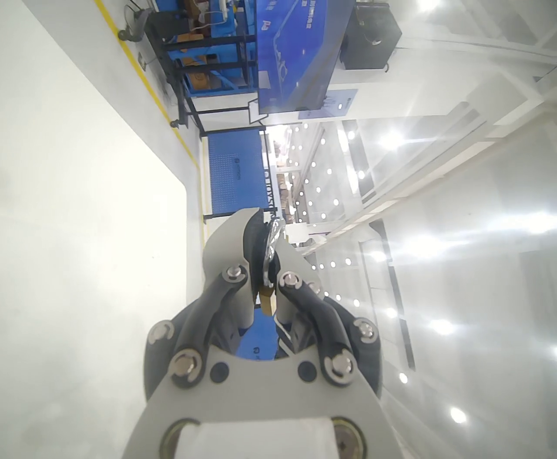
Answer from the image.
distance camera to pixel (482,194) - 352 centimetres
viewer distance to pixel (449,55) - 273 centimetres
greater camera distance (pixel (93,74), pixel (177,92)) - pixel (177,92)
